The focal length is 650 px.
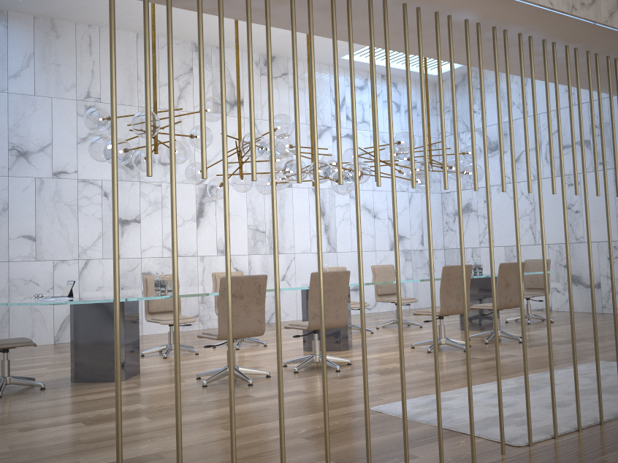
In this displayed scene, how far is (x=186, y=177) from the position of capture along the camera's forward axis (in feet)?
25.5

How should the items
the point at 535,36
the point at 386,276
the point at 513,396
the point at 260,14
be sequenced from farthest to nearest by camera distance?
the point at 386,276
the point at 513,396
the point at 535,36
the point at 260,14

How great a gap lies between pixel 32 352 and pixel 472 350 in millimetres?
5785

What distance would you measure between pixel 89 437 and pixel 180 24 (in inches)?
304

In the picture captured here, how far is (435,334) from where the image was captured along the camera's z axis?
340cm

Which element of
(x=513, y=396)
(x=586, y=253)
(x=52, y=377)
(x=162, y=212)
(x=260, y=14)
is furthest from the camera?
(x=586, y=253)

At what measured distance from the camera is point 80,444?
4115 millimetres

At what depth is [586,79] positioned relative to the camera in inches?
209

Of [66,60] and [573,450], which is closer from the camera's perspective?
[573,450]

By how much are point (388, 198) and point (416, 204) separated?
0.78m

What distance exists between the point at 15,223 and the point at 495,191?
9044mm

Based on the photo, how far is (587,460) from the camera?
3.50 metres

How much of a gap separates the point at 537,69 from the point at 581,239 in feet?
25.2

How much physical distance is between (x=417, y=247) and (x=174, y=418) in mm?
9914

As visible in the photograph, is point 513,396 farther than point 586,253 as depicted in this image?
No

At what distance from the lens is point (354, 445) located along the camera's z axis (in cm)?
391

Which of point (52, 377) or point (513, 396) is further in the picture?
point (52, 377)

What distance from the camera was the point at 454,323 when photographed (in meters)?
10.7

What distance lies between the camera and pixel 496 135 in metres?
13.3

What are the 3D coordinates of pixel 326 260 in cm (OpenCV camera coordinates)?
(35, 56, 1262)

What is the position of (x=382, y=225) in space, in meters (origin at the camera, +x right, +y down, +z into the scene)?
(1.52, -0.13, 13.50)

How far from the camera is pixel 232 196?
11512mm

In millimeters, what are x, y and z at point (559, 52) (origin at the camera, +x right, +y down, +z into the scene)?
(1756, -1257, 4544)
